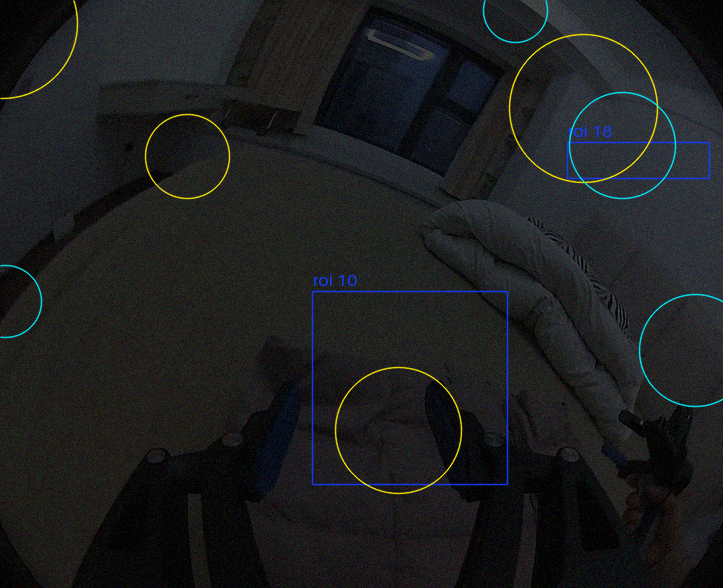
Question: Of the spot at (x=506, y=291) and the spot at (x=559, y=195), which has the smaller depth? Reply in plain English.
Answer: The spot at (x=506, y=291) is the nearer one.

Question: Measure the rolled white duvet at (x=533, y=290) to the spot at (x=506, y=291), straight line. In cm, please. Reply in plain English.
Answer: Roughly 7.8 centimetres in a straight line.

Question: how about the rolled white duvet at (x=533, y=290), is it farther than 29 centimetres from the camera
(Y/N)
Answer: Y.

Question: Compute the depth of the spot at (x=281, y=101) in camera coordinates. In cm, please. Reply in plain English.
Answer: It's about 189.7 centimetres away.

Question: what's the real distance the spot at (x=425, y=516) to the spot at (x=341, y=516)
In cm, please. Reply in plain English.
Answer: About 8.2 centimetres.

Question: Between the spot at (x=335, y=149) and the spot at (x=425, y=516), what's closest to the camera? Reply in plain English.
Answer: The spot at (x=425, y=516) is the nearer one.

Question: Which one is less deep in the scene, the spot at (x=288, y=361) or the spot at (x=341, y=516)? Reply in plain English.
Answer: It's the spot at (x=341, y=516).

